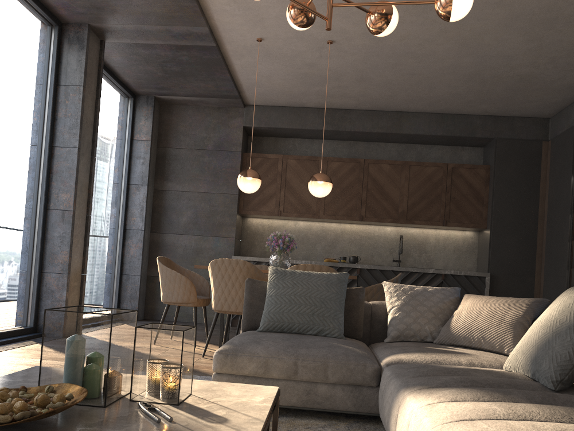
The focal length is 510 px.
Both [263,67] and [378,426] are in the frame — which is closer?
[378,426]

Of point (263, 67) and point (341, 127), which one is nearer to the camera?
point (263, 67)

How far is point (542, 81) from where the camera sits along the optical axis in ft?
18.8

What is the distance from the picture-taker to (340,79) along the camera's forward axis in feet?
19.9

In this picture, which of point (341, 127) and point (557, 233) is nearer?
point (557, 233)

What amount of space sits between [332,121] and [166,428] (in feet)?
20.3

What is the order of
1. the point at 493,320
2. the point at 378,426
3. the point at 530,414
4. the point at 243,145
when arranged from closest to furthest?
1. the point at 530,414
2. the point at 378,426
3. the point at 493,320
4. the point at 243,145

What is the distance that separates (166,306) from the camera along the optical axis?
4.76 metres

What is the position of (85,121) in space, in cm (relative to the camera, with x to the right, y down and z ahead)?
(-199, -92, 508)

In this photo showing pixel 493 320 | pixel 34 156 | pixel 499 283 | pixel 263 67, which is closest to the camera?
pixel 493 320

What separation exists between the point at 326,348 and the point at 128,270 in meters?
4.70

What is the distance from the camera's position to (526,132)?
6850mm

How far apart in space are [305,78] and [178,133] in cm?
208

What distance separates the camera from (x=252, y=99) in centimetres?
695

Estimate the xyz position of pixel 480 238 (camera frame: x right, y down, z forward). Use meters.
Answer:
(2.71, 0.32, 7.10)

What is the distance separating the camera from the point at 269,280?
3210 mm

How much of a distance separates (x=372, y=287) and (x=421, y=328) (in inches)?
58.6

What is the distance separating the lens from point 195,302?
470 cm

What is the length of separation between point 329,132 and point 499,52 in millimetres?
2543

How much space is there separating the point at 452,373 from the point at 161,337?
47.7 inches

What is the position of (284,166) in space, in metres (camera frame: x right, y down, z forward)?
(-0.04, -0.67, 7.16)

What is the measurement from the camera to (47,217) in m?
4.83

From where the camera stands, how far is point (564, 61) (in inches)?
206
